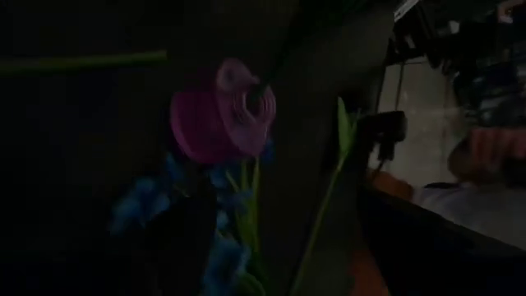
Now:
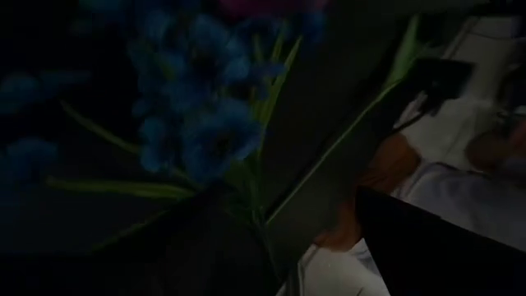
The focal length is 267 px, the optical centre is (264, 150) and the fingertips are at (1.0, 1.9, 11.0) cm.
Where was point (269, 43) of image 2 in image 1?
[236, 172]
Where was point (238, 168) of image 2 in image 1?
[243, 278]
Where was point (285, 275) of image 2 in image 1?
out of view
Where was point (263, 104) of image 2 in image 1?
[247, 217]
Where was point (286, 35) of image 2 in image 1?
[247, 159]
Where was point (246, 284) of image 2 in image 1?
out of view
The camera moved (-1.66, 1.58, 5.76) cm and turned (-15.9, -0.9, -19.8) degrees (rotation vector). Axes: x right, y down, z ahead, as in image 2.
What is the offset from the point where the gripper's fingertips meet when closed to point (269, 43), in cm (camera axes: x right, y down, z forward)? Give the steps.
Same point in image 1: (236, 172)
Lens distortion: small
With the camera's turn undone = (236, 172) rotated by (15.9, 0.9, 19.8) degrees = (247, 88)
Disparity in y = 88 − 43 = 45 px
Pixels from centre = 88 − 150 = -62 px
Depth = (focal length × move down − pixels from centre × move ahead) / disparity = (267 × 1.58 − (-62) × 5.76) / 45 = (421.86 − (-357.12)) / 45 = 778.98 / 45 = 17.3 cm
Right of the camera = (x − centre x) × depth / focal length = (269 − 264) × 17.3 / 267 = 0.3 cm
Down from the camera = (y − centre y) × depth / focal length = (43 − 150) × 17.3 / 267 = -6.9 cm
From the fingertips = (right, down, depth) − fingertips = (0.3, -6.9, 17.3) − (1.0, 1.9, 11.0) = (-0.7, -8.8, 6.3) cm
Between the fingers? no
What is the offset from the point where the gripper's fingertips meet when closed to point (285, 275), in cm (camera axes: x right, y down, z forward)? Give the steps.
Same point in image 1: out of view, so can't triangulate
Estimated depth ≈ 30.5 cm
Right of the camera = (x − centre x) × depth / focal length = (285 − 264) × 30.5 / 267 = 2.4 cm
Down from the camera = (y − centre y) × depth / focal length = (275 − 150) × 30.5 / 267 = 14.3 cm
From the fingertips = (right, down, depth) − fingertips = (2.4, 14.3, 30.5) − (1.0, 1.9, 11.0) = (1.4, 12.4, 19.5) cm
Between the fingers? no
